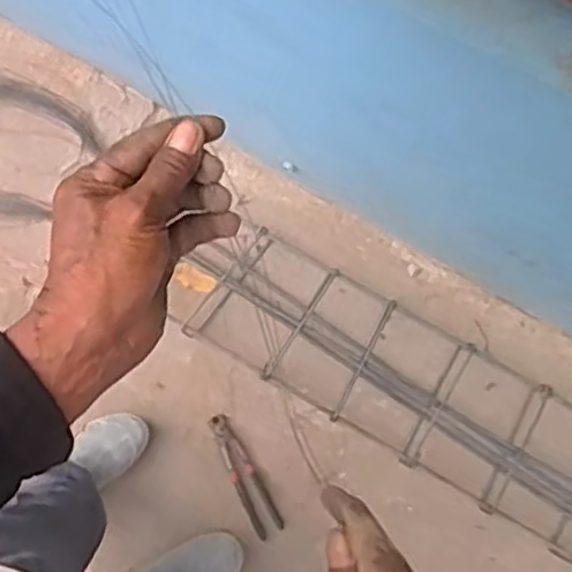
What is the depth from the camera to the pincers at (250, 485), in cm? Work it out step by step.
Opposite edges: (211, 416), (267, 539)
Real span across the line of sight ≈ 23.5 cm
Span in pixels = √((267 − 211)² + (539 − 416)²) = 135 px
Focal length ≈ 770 px
Distance = focal length × real span / span in pixels = 770 × 23.5 / 135 = 134.0 cm
